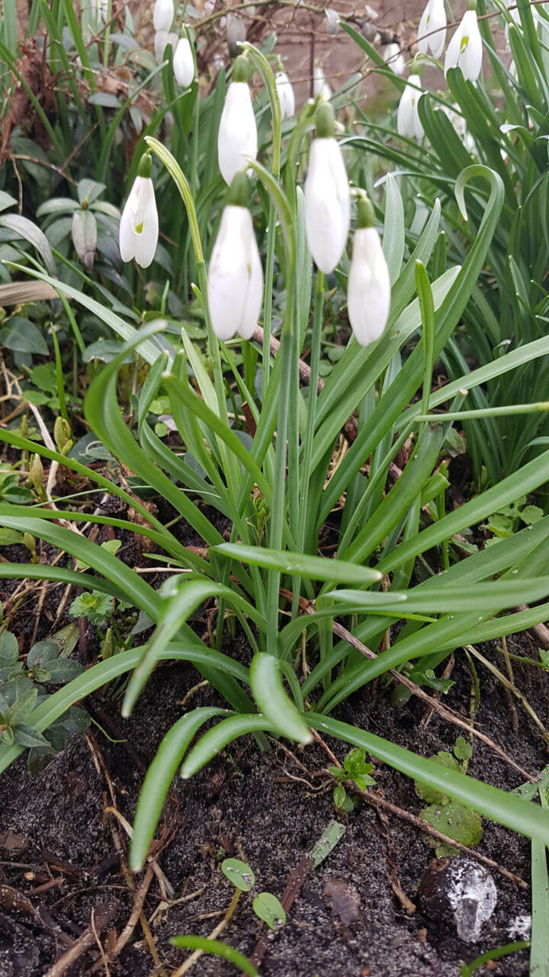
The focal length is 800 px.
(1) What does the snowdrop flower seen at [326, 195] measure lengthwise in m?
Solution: Roughly 0.028 m.
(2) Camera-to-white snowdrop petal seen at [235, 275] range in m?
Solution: Depth: 0.134 m.
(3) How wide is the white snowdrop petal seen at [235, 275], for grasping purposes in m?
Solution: That'd be about 0.009 m.
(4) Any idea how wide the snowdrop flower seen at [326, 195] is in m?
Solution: 0.007 m or so.
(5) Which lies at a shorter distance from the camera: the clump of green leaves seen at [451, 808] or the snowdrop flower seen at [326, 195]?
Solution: Looks like the snowdrop flower.
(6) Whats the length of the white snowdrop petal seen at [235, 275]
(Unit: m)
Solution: 0.022 m.
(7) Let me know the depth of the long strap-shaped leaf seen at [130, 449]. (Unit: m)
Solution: About 0.165 m from the camera.
